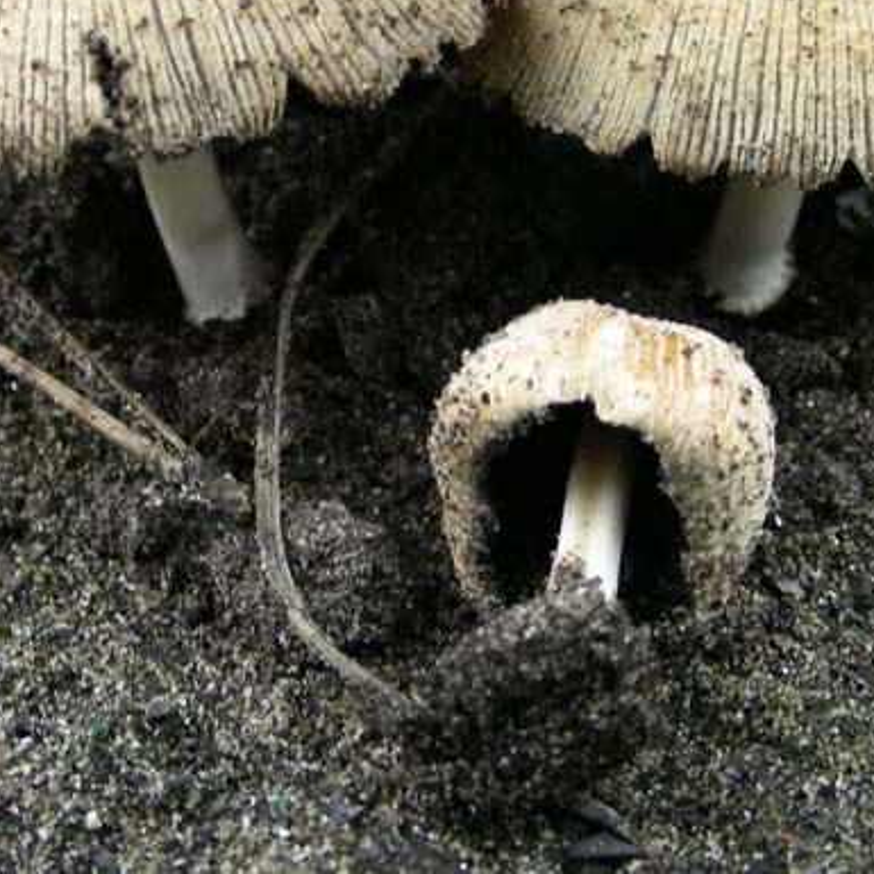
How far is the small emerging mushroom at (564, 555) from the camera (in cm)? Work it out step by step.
Endpoints: (580, 298), (580, 790)
True span ≈ 3.7 cm
Span in pixels = 790 − 298 = 492 px
Focal length ≈ 1740 px
Depth = focal length × true span ÷ span in pixels = 1740 × 3.7 ÷ 492 = 13.1 cm
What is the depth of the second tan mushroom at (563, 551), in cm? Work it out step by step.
Endpoints: (582, 300), (582, 787)
True span ≈ 3.7 cm
Span in pixels = 787 − 300 = 487 px
Depth = focal length × true span ÷ span in pixels = 1740 × 3.7 ÷ 487 = 13.2 cm
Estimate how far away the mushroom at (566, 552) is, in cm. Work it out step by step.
Endpoints: (569, 298), (569, 787)
True span ≈ 3.7 cm
Span in pixels = 787 − 298 = 489 px
Depth = focal length × true span ÷ span in pixels = 1740 × 3.7 ÷ 489 = 13.2 cm
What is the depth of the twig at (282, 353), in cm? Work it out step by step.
Endpoints: (434, 96), (396, 706)
True span ≈ 6.1 cm
Span in pixels = √((434 − 396)² + (706 − 96)²) = 611 px
Depth = focal length × true span ÷ span in pixels = 1740 × 6.1 ÷ 611 = 17.4 cm
